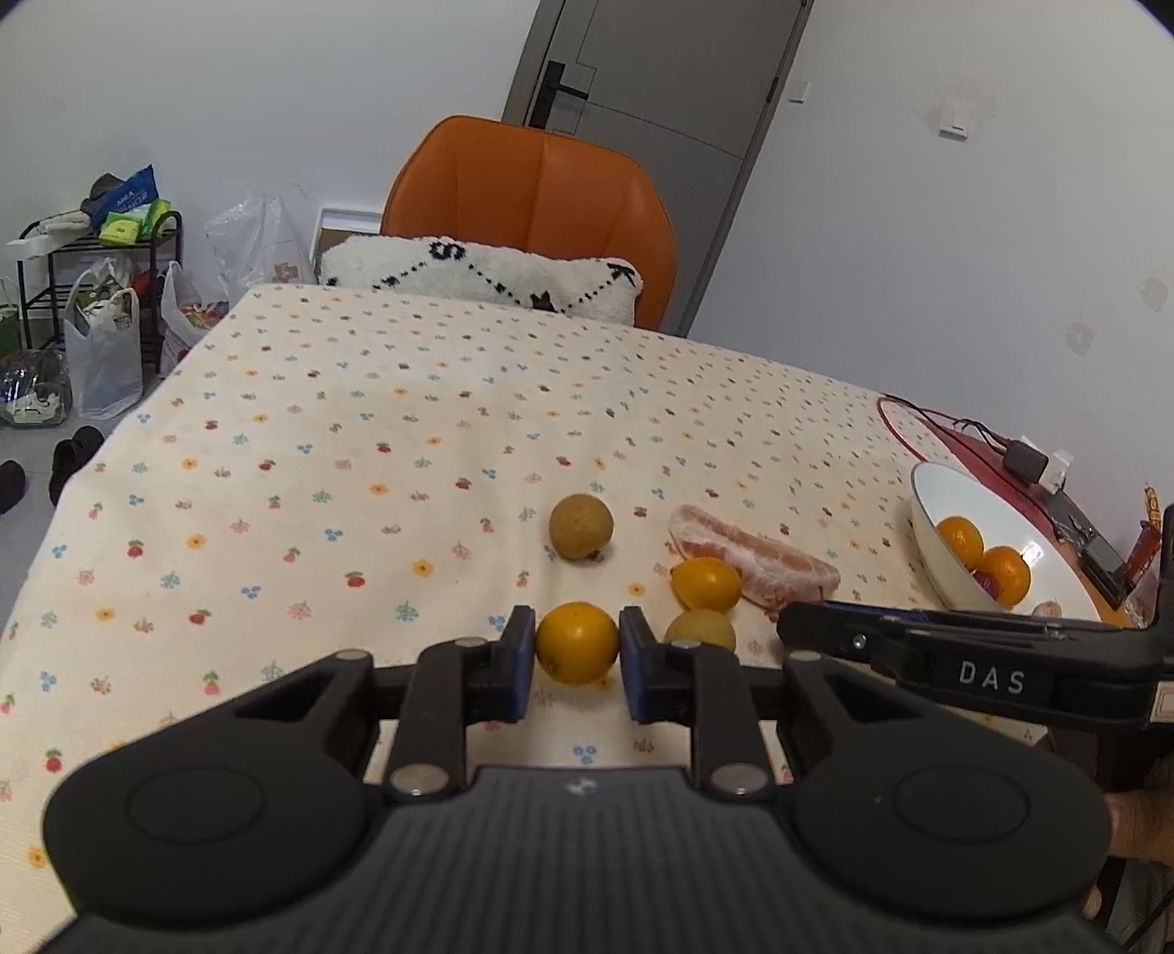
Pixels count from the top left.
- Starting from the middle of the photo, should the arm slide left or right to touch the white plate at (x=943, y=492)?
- Right
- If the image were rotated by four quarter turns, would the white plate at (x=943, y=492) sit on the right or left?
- Right
